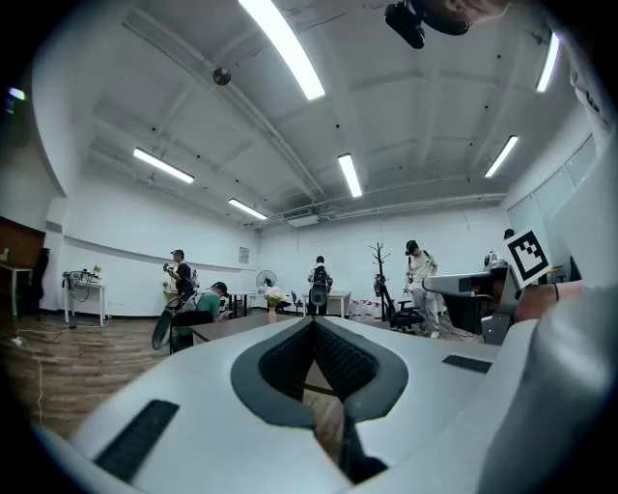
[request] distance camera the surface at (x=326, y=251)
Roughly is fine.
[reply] 13 feet
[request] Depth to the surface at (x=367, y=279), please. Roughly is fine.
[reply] 11 feet
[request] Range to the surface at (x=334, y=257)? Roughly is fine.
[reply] 13 feet
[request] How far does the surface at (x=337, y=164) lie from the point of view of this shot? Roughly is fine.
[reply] 9 feet
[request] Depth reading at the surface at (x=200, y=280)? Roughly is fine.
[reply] 10 feet
